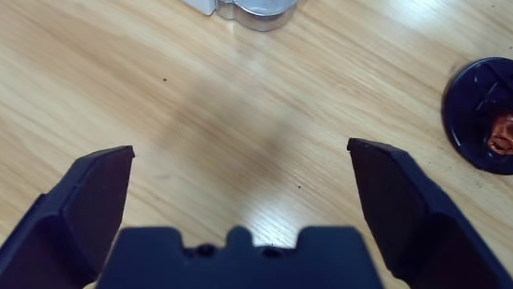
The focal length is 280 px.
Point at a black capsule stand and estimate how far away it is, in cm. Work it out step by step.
Pixel: (489, 115)
Edges: (486, 58), (486, 170)
Apparent size = 170 - 58 = 112 px
Physical size ≈ 10.5 cm
Distance from the camera = focal length · physical size / apparent size = 280 · 10.5 / 112 = 26.2 cm
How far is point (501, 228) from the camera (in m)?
0.25
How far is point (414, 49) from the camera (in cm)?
26.7
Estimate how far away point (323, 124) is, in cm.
26.0
